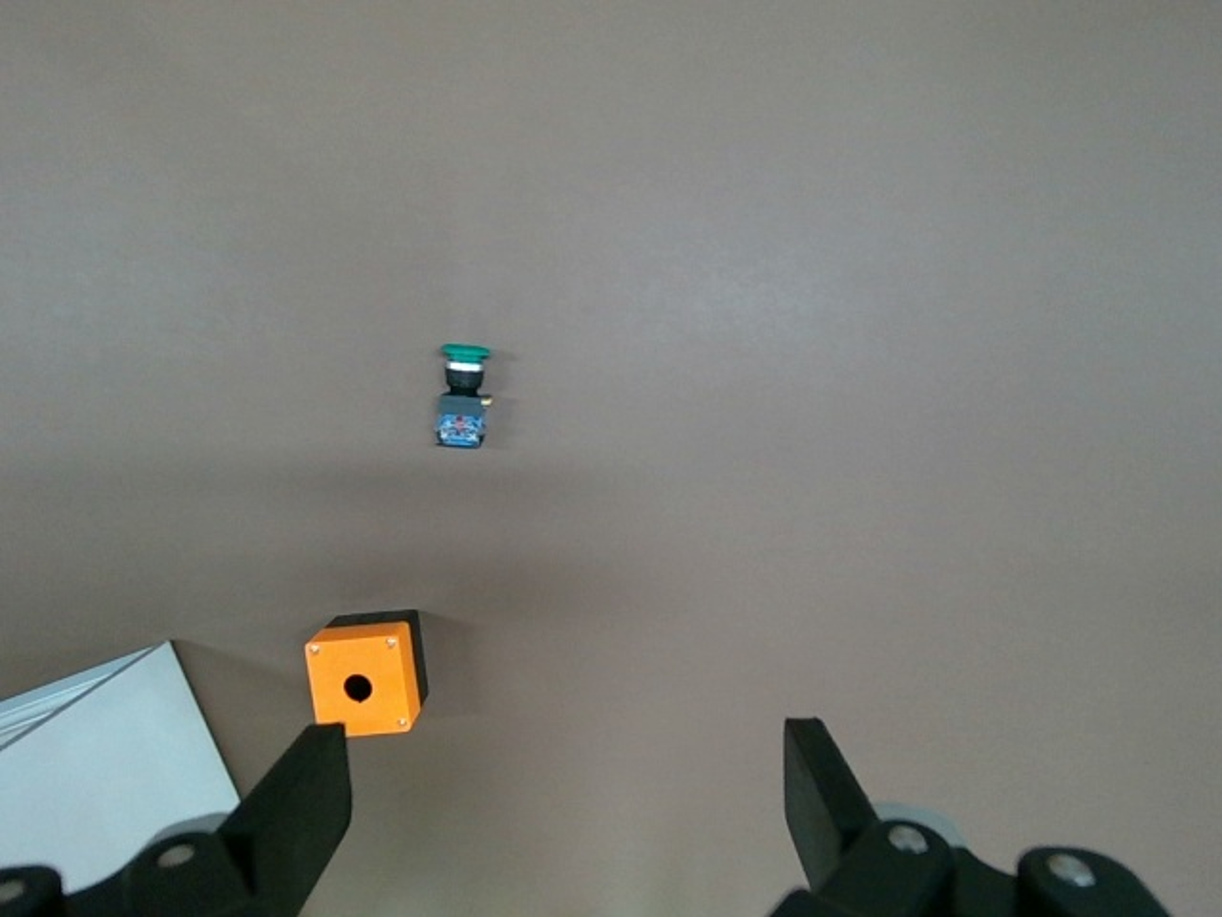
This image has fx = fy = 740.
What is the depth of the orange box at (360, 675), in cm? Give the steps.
Physical size ≈ 8.6 cm
Edge pixels: (309, 680), (423, 669)
Apparent size = √((423 - 309)² + (680 - 669)²) = 115 px
Depth = focal length × physical size / apparent size = 740 × 8.6 / 115 = 55.3 cm
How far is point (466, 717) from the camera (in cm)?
63.4
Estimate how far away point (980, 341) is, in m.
0.594
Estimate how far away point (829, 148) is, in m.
0.572
